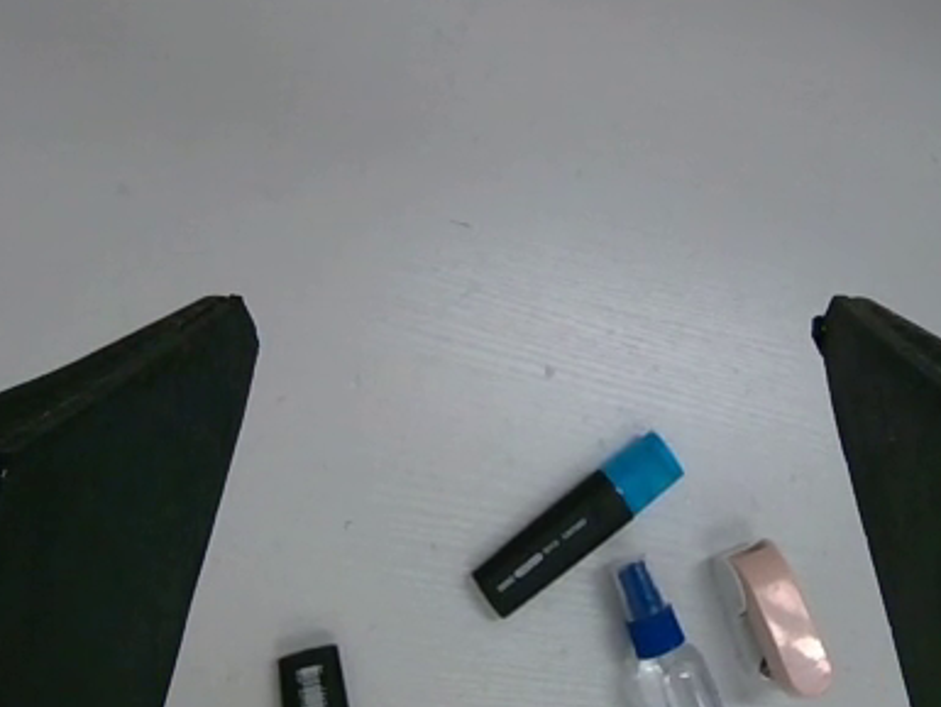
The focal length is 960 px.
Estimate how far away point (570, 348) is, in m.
0.46
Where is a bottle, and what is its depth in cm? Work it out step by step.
Location: (673, 686)
Opposite edges: (634, 694), (705, 667)
Span in pixels = √((705 − 634)² + (694 − 667)²) = 76 px
Real span ≈ 3.3 cm
Distance from the camera = focal length × real span ÷ span in pixels = 960 × 3.3 ÷ 76 = 41.7 cm
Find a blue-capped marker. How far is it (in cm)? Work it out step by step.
Location: (634, 478)
Opposite edges: (487, 596), (668, 451)
Span in pixels = √((668 − 487)² + (596 − 451)²) = 232 px
Real span ≈ 10.2 cm
Distance from the camera = focal length × real span ÷ span in pixels = 960 × 10.2 ÷ 232 = 42.2 cm
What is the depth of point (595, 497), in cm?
42.7
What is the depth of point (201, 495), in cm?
13.1
